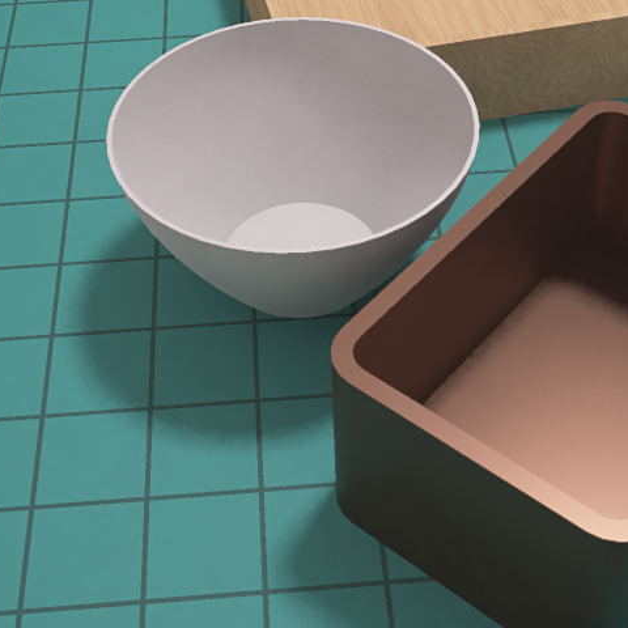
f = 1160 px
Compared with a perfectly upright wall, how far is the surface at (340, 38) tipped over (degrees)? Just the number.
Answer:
11
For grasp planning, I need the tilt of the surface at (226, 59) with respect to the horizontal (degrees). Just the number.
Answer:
72
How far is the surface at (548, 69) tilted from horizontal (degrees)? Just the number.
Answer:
90
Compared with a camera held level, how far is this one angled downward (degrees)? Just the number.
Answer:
48
